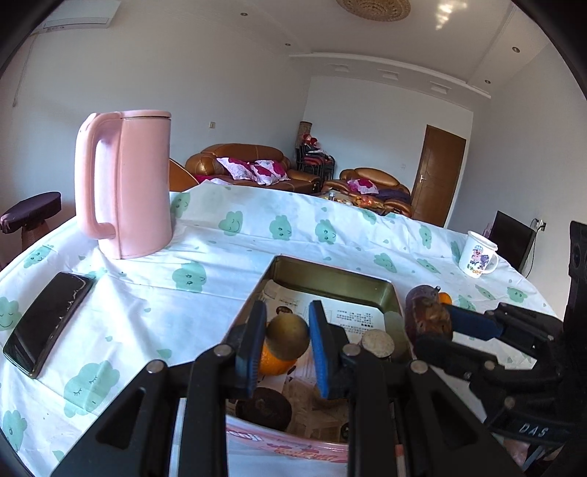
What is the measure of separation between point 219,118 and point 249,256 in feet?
9.79

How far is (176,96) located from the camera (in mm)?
1855

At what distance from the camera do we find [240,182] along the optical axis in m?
2.24

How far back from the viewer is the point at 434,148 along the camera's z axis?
3.31 m

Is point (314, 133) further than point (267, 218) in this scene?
Yes

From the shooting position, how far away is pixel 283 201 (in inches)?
18.46

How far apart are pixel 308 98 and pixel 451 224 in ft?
13.03

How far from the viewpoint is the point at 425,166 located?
11.557 feet

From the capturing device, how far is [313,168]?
13.219 ft

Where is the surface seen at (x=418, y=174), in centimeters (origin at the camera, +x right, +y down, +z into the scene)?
(255.0, -149.9, 364.4)

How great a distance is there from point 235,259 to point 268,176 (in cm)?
267.7

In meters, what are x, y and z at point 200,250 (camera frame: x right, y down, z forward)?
(-0.128, -0.001, 0.315)

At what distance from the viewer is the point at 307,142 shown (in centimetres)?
406.4

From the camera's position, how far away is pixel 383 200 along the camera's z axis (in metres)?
3.35

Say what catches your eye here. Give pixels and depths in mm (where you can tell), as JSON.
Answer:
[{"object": "printed mug", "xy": [477, 255], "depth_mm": 402}, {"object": "round olive-brown fruit", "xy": [287, 339], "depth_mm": 110}, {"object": "black phone", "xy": [48, 323]}, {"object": "tall pink kettle", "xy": [125, 184], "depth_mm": 235}, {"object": "open metal tin", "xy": [330, 270], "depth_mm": 265}, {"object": "dark fruit", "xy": [262, 406], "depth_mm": 119}]

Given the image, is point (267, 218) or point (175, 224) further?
point (267, 218)

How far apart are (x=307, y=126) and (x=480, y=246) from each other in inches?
186.05
